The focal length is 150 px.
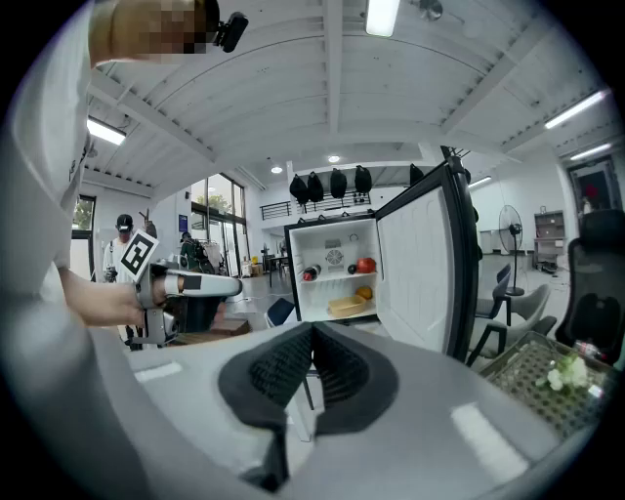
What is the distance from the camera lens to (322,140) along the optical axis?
1.891 metres

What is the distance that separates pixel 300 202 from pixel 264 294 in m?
2.649

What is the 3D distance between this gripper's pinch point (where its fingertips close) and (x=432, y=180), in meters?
0.314

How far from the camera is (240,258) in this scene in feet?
18.889

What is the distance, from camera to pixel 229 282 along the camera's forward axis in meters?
0.181

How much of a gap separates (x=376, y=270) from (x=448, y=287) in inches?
16.94

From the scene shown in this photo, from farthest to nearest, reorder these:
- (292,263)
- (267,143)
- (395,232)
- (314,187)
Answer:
(267,143)
(314,187)
(292,263)
(395,232)

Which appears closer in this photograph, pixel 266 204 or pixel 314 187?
pixel 314 187

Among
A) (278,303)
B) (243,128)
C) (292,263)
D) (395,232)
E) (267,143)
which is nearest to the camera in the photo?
(395,232)

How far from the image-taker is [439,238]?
228 millimetres

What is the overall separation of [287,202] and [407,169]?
5.966 m

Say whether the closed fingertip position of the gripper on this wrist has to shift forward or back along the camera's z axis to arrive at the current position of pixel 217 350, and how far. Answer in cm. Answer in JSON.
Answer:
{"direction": "back", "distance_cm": 5.2}

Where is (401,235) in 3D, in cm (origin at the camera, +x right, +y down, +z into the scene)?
(25.5, -3.9, 38.4)

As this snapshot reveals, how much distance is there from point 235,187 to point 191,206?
8.482 ft

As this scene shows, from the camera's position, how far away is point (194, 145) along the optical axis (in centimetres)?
151.5

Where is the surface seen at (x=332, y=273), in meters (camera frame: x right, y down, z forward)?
(0.106, 0.132, 0.784)

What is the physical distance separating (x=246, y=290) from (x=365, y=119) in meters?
4.423

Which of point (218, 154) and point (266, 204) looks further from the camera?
point (266, 204)

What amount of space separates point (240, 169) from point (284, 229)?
5.814 meters

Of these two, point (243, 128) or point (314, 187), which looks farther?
point (243, 128)

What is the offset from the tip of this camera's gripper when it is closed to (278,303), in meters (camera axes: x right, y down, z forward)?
(-0.230, 0.321, 0.868)

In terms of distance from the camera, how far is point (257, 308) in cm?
248.8

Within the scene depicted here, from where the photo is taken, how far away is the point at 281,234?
21.527 feet

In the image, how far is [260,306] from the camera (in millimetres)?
2572

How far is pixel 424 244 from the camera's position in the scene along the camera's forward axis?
0.284 meters

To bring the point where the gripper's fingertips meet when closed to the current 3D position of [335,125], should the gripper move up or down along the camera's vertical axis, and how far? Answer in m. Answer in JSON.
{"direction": "up", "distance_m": 1.719}

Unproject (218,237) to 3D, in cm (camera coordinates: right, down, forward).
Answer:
(-334.7, -41.3, 468.4)
